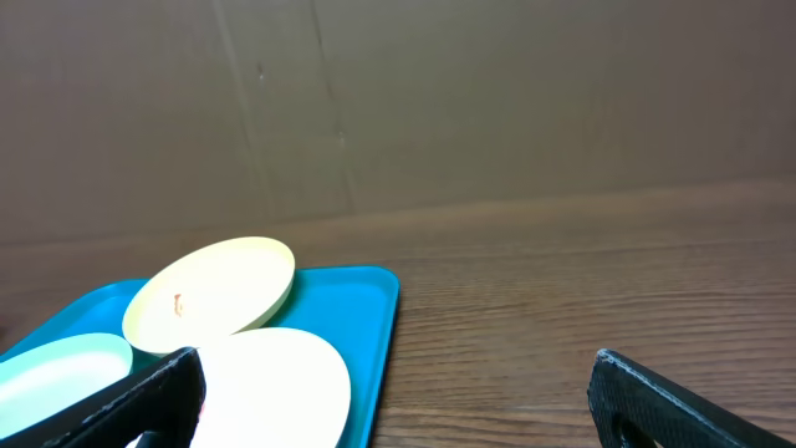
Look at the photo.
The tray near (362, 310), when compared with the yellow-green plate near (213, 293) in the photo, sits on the right.
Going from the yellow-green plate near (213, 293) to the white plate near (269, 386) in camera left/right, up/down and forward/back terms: 107 mm to the right, 55 mm down and 134 mm back.
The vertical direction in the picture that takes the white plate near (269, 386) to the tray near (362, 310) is up.
